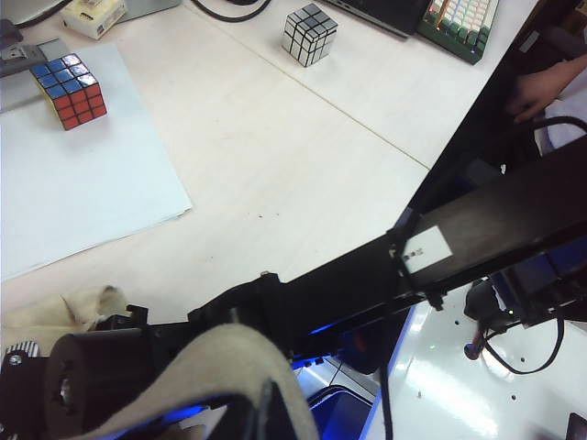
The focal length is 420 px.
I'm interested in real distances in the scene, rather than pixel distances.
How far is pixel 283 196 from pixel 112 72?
0.308m

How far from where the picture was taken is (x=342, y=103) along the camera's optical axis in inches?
26.27

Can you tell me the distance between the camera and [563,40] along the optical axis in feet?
3.757

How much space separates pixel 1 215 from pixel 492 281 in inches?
22.08

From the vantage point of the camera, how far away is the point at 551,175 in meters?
0.189

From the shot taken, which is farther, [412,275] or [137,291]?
[137,291]

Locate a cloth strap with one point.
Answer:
(211, 354)

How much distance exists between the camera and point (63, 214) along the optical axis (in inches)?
19.58

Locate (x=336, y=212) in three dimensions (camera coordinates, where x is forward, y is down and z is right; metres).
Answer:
(0.575, -0.012, 0.048)

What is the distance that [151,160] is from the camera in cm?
55.2

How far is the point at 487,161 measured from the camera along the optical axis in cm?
92.7

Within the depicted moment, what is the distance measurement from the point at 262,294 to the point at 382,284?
0.072m

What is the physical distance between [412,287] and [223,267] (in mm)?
335

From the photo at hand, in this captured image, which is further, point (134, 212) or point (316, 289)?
point (134, 212)

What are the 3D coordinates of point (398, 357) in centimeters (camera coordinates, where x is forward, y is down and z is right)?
(50.8, 16.6, 11.8)

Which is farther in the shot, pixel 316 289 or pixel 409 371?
pixel 409 371

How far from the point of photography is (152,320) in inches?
18.34

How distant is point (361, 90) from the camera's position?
0.689 m
